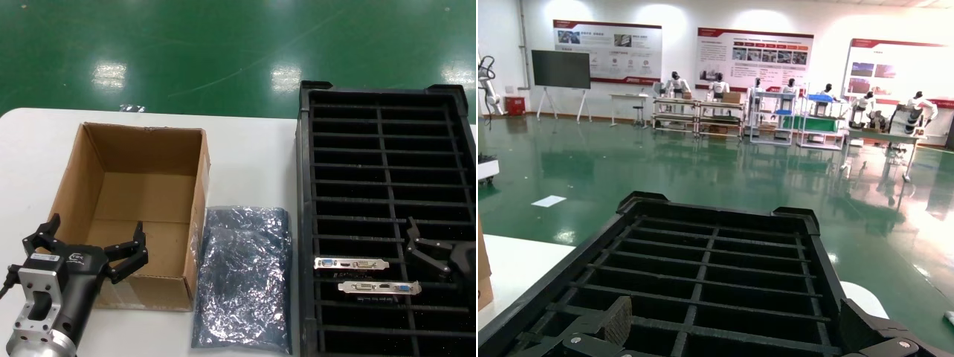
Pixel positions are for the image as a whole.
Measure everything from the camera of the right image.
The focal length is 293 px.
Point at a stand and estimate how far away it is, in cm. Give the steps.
Position in the image: (559, 70)
Edges: (534, 85), (590, 85)
Size in pixels = 590 − 534 = 56 px
Actual size ≈ 127.4 cm
Depth = focal length × actual size ÷ size in pixels = 293 × 127.4 ÷ 56 = 666.6 cm
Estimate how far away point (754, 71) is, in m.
6.33
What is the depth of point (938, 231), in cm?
266.8
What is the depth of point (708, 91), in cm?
645.7
